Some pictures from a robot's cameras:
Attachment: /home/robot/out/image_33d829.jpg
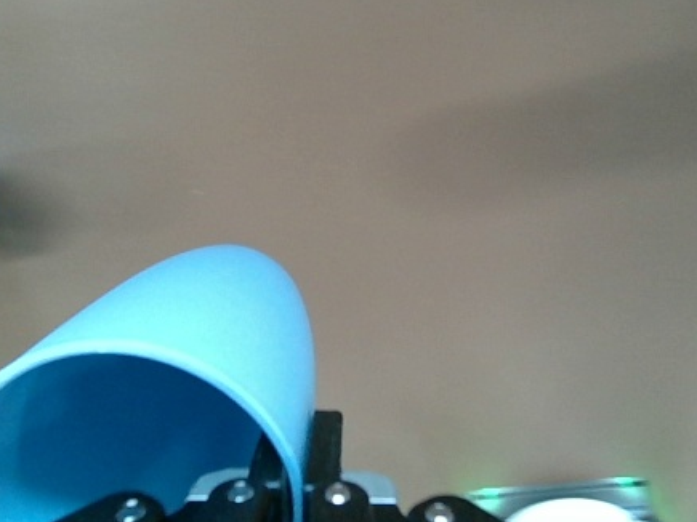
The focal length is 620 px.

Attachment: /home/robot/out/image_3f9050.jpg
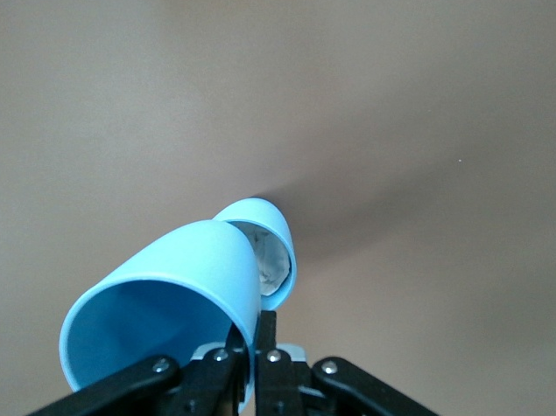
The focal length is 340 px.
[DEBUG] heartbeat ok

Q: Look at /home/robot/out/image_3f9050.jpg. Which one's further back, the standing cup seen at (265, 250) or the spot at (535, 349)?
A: The spot at (535, 349)
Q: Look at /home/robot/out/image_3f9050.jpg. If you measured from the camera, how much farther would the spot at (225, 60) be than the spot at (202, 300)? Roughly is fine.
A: 9 centimetres
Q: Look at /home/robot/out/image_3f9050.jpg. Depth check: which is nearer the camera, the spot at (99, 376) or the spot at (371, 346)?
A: The spot at (99, 376)
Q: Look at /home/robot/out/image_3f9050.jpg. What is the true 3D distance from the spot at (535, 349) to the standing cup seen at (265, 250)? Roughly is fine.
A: 33 centimetres
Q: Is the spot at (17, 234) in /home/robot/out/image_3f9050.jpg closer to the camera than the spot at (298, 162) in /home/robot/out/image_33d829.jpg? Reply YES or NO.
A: YES
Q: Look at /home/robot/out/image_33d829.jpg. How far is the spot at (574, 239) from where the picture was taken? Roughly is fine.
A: 49 centimetres
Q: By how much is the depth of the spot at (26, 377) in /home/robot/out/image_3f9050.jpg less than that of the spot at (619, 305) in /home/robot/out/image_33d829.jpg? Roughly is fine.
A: 13 centimetres
